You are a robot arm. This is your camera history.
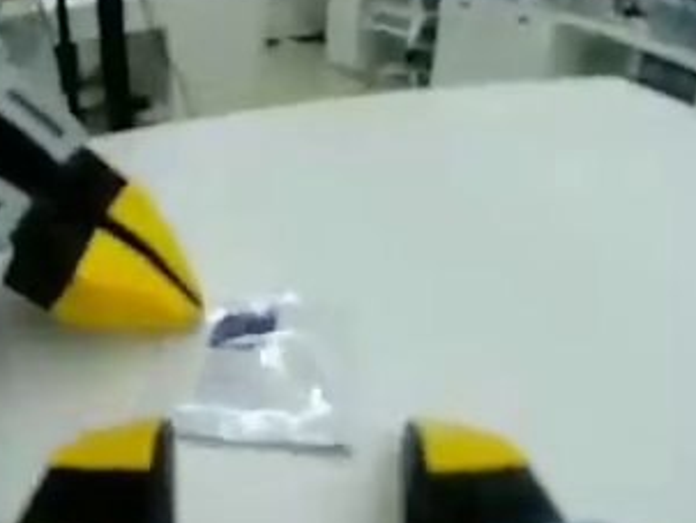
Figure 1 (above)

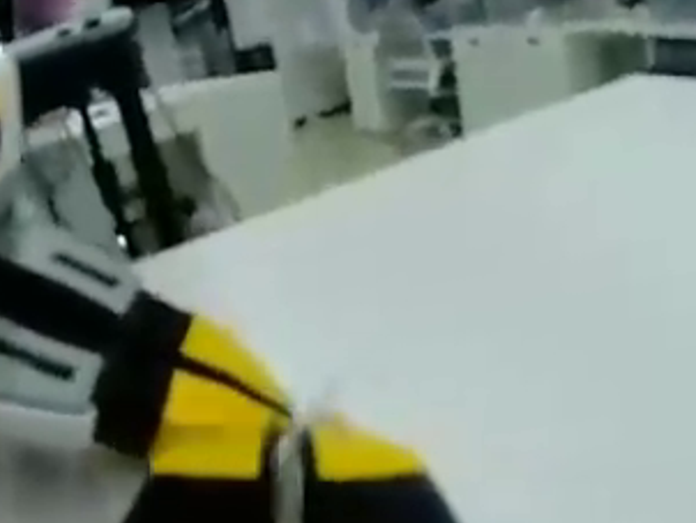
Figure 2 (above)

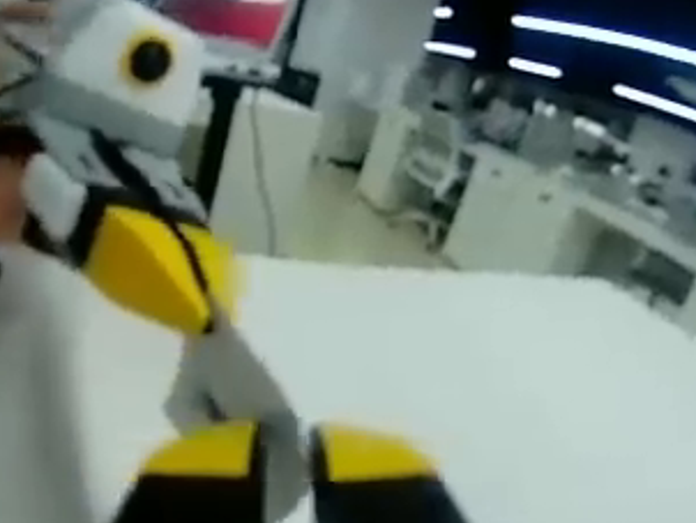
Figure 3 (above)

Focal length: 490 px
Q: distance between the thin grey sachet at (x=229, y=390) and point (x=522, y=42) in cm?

561

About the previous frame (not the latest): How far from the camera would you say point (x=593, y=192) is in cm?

30

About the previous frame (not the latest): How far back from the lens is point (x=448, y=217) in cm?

31

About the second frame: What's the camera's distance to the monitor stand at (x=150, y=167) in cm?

57

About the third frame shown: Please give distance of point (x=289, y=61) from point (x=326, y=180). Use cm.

153

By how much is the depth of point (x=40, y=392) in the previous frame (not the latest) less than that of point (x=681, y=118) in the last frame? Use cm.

375

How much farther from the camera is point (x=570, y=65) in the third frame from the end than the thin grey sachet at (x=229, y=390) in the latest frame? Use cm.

197

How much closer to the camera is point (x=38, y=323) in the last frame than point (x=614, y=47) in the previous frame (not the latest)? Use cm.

181

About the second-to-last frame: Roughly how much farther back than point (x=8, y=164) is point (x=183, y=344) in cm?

4

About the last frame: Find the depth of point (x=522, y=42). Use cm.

476

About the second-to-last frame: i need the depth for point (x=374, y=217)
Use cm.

33

